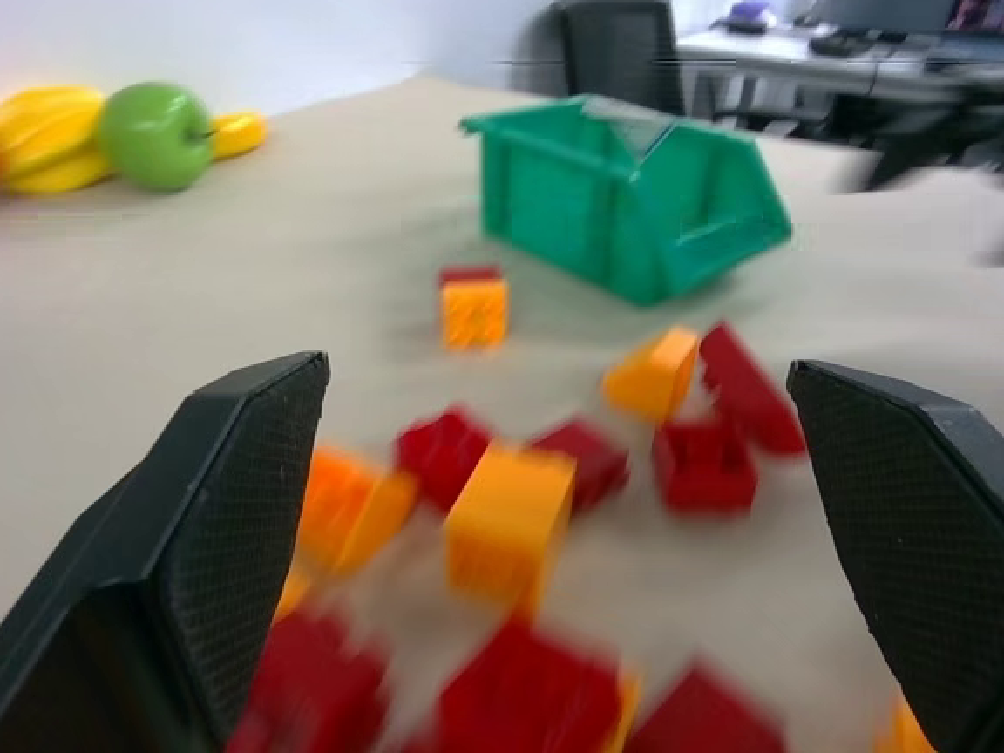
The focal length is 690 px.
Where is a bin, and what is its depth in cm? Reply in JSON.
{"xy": [624, 218], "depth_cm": 38.1}
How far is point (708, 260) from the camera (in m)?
0.392
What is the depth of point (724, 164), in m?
0.449
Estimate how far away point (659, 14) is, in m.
1.143
